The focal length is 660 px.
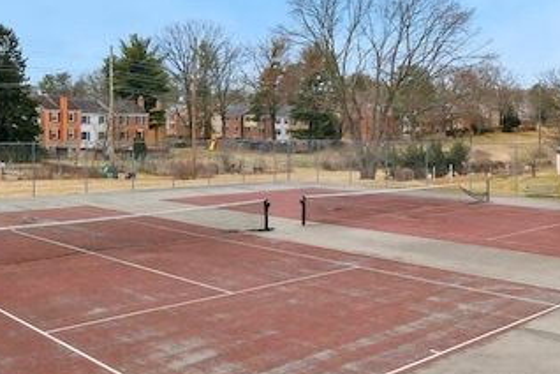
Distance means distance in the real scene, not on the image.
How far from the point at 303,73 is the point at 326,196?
39.1 metres

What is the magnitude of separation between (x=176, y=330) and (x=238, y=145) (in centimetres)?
6516

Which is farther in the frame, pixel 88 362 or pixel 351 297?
pixel 351 297

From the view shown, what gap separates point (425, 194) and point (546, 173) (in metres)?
31.1

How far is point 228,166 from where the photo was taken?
159 feet

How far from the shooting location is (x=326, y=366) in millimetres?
8421

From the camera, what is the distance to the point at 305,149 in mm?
77441

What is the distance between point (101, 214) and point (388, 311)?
53.4 ft

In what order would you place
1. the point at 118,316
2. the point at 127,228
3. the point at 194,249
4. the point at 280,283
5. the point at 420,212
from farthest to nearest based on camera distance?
the point at 420,212, the point at 127,228, the point at 194,249, the point at 280,283, the point at 118,316

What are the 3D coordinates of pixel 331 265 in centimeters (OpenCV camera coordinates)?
(121, 178, 1512)

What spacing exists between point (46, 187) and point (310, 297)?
28.5m

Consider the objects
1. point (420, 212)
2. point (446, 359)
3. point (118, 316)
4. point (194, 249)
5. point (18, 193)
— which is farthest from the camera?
point (18, 193)

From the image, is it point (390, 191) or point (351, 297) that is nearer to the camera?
point (351, 297)

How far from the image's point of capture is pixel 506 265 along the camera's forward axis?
49.3 ft

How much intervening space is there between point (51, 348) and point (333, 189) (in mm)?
26793

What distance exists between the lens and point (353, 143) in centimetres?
5013

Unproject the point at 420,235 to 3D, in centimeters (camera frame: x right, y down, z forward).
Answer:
(418, 143, 1944)

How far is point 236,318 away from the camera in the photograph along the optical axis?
10.7m

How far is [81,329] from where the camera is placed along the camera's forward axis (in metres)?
10.3

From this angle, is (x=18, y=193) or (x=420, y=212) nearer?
(x=420, y=212)

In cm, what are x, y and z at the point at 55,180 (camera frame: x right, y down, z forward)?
(-1425, -45, 4265)

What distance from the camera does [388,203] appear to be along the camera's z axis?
28410mm

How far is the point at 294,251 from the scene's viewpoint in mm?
16999
